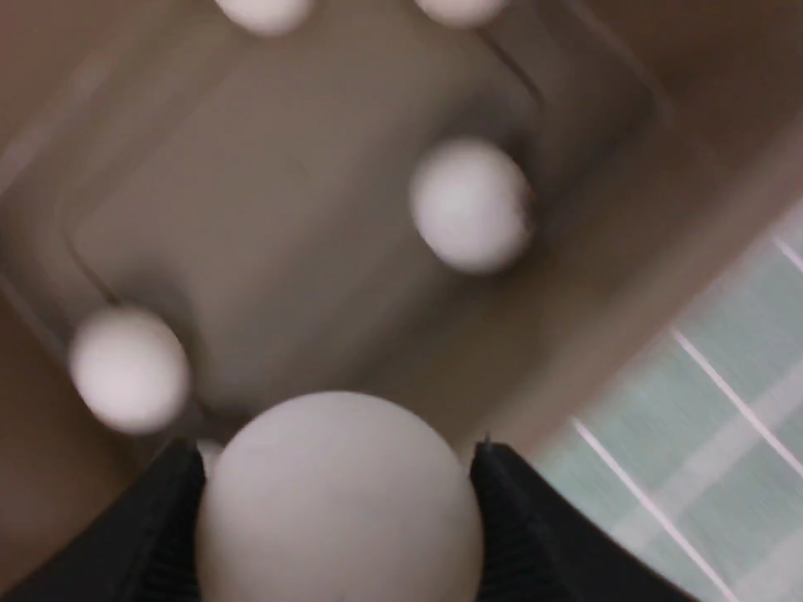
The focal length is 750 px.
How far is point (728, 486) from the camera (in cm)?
27.2
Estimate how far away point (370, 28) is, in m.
0.280
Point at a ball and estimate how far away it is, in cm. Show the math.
Position in the image: (339, 519)
Endpoints: (202, 497), (475, 497)
Apparent span = 475 - 202 = 273 px
True span ~ 3.5 cm
Distance = focal length * true span / apparent span = 750 * 3.5 / 273 = 9.6 cm
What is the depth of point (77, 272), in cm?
29.8
